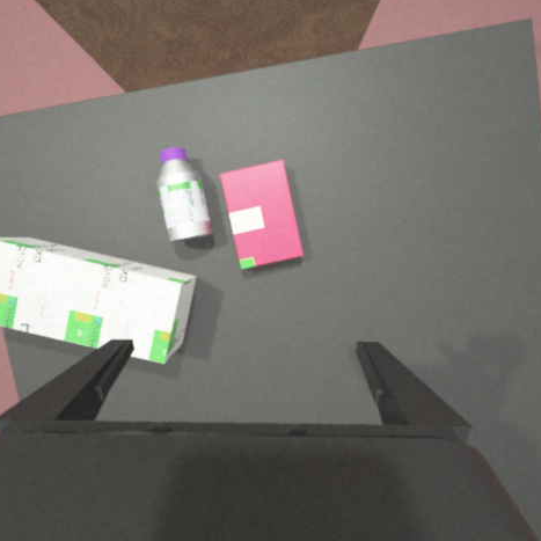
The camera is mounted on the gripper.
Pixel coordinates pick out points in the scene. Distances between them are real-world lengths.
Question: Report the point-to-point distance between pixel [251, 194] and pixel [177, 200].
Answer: 0.085m.

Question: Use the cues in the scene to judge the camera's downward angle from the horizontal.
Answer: 85 deg.

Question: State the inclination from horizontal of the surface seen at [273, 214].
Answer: 0 deg.

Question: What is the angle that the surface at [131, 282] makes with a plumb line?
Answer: 90 deg.

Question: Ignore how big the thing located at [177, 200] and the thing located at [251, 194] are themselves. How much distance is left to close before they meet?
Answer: 0.024m.

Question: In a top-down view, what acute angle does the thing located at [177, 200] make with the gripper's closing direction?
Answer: 78 deg.

